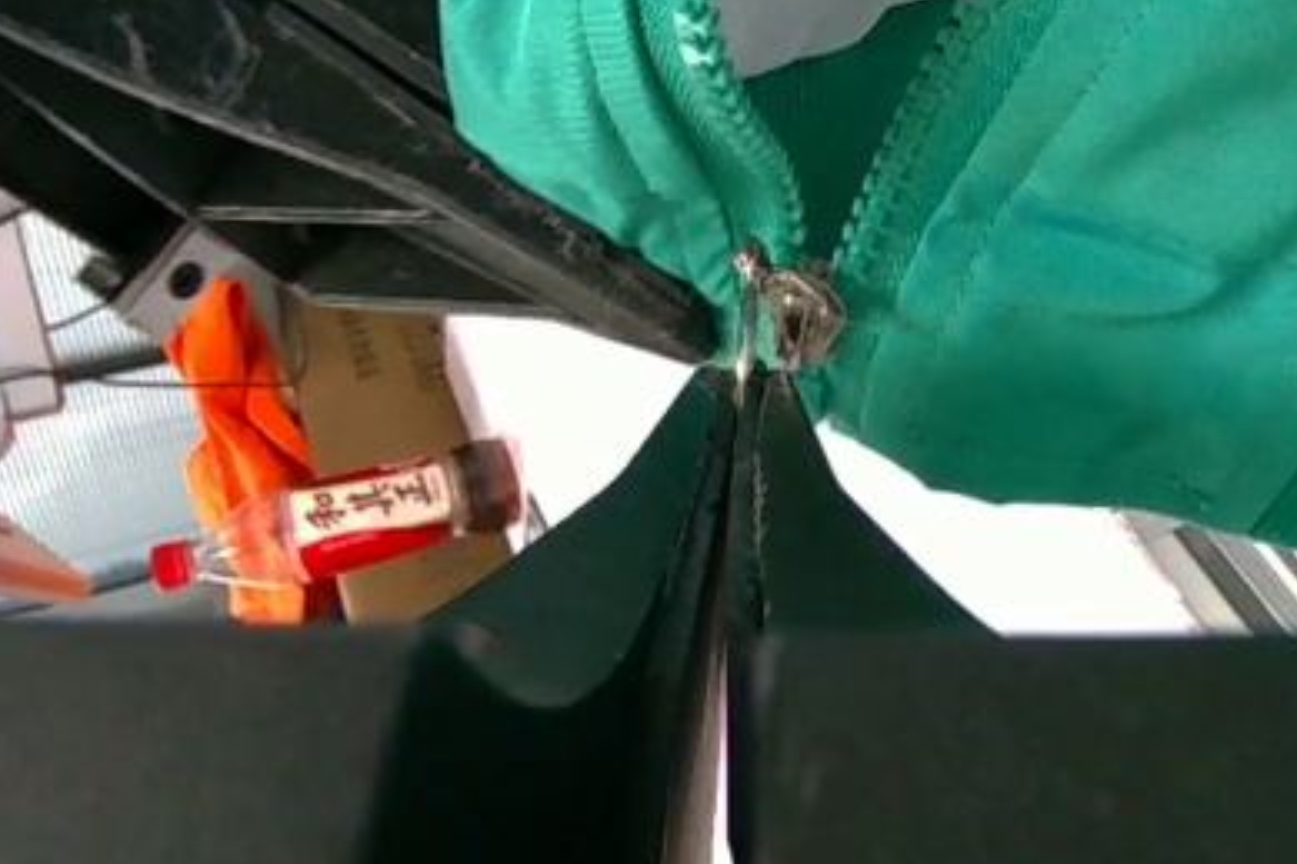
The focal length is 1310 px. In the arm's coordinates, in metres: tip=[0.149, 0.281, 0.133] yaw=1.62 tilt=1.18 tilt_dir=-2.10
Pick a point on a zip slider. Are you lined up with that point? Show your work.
Zip slider: pixel (788, 301)
Going straight down, the gripper lands at: (947, 349)
Offset right in the image ≈ -0.007 m
Offset up in the image ≈ 0.007 m
Image right, in the arm's axes = (cos(yaw), sin(yaw)) = (cos(1.62), sin(1.62)) = (-0.049, 0.999)
Image up, in the arm's axes = (-sin(yaw), cos(yaw)) = (-0.999, -0.049)
Move = offset right · image right + offset up · image up = -0.007 · (-0.049, 0.999) + 0.007 · (-0.999, -0.049) = (-0.007, -0.007) m
Goal = tip + move = (0.149, 0.281) + (-0.007, -0.007) = (0.142, 0.274) m
Length of the move = √((-0.007)² + (-0.007)²) = 0.010 m
Lined up (within 0.02 m)? 0.010 < 0.02, so yes
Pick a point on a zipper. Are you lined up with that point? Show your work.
Zipper: pixel (788, 201)
Going straight down, the gripper lands at: (947, 349)
Offset right in the image ≈ -0.007 m
Offset up in the image ≈ 0.019 m
Image right, in the arm's axes = (cos(yaw), sin(yaw)) = (cos(1.62), sin(1.62)) = (-0.049, 0.999)
Image up, in the arm's axes = (-sin(yaw), cos(yaw)) = (-0.999, -0.049)
Move = offset right · image right + offset up · image up = -0.007 · (-0.049, 0.999) + 0.019 · (-0.999, -0.049) = (-0.019, -0.008) m
Goal = tip + move = (0.149, 0.281) + (-0.019, -0.008) = (0.130, 0.273) m
Length of the move = √((-0.019)² + (-0.008)²) = 0.021 m
Lined up (within 0.02 m)? 0.021 ≥ 0.02, so no
